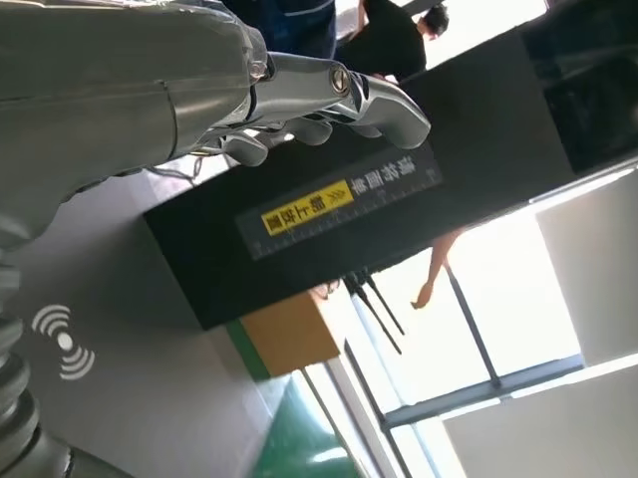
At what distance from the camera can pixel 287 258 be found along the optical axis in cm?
40.7

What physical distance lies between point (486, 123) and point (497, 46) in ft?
0.200

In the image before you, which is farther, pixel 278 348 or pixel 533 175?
pixel 278 348

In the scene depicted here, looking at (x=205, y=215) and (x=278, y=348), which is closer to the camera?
(x=205, y=215)

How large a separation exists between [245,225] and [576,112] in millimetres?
297

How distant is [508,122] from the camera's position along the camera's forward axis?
35.3 centimetres

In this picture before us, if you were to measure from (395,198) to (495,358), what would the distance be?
7.282 feet

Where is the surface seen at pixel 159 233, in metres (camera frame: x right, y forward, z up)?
(-0.158, 0.424, 0.005)

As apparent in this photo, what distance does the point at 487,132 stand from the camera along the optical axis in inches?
14.07

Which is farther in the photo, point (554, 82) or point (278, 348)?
point (278, 348)

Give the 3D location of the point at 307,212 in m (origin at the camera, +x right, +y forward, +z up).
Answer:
(-0.011, 0.395, 0.024)

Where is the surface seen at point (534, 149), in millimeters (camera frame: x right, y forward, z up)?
(178, 354, 73)

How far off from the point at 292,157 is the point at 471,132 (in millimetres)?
154

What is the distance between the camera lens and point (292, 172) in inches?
15.37

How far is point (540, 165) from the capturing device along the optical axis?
1.166 ft

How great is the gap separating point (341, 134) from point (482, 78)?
12.4cm

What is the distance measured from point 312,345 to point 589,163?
373 millimetres

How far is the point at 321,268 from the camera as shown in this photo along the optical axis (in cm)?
40.4

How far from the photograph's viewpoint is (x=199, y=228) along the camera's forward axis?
0.415m

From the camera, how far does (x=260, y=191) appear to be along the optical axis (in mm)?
399

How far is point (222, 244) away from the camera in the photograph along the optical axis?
1.360 feet
